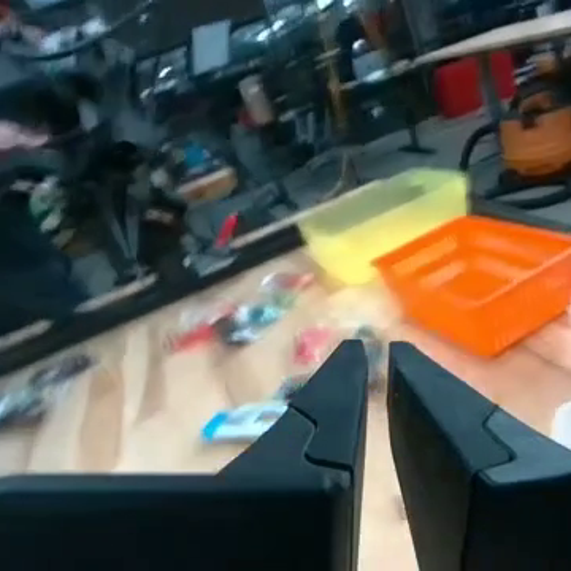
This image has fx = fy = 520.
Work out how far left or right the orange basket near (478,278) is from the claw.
Right: 12.3 centimeters.
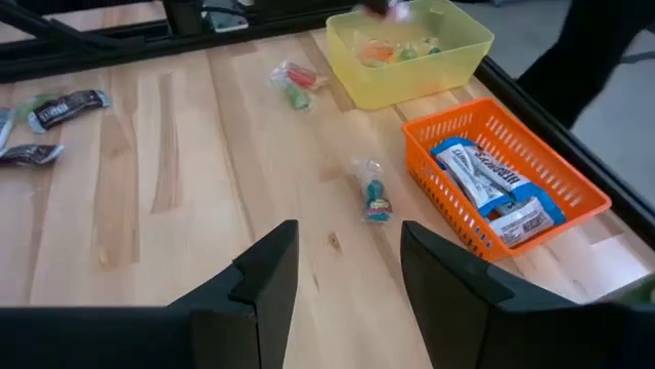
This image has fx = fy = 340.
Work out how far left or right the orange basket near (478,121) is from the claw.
Right: 15.4 centimeters.
